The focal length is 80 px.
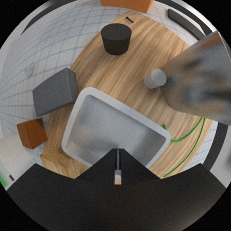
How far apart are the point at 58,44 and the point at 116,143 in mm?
177

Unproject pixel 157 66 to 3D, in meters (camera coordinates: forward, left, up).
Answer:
(0.082, -0.053, 0.062)

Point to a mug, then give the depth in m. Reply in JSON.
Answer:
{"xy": [190, 83], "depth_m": 0.039}

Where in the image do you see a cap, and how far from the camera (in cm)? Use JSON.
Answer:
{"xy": [155, 78], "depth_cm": 6.5}

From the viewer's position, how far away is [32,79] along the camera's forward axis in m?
0.086

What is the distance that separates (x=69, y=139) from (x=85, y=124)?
26 millimetres

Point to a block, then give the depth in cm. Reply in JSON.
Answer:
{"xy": [56, 92], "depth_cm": 6.9}

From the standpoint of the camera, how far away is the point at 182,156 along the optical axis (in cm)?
10.5

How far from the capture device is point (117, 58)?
0.269ft

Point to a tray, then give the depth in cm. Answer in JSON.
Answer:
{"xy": [111, 130], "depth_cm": 9.4}

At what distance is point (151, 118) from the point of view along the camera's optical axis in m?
0.094

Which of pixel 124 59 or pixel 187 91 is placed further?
pixel 124 59

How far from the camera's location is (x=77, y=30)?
7.2 cm

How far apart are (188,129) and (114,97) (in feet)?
0.415

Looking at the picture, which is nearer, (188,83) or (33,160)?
(188,83)

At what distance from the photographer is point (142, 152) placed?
9.9 centimetres

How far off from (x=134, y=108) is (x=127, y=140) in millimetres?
39

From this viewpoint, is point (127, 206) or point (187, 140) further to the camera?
point (187, 140)

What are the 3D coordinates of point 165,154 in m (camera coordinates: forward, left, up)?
(0.103, -0.077, -0.061)

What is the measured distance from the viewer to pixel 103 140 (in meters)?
0.096

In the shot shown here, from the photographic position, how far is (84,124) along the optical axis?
0.093 meters
